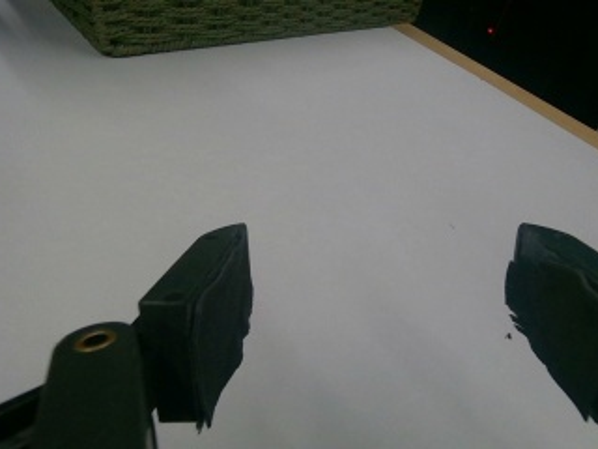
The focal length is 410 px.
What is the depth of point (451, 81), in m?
0.411
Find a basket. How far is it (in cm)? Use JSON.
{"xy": [129, 27], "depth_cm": 29.0}
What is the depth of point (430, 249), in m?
0.231
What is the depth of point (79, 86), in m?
0.261
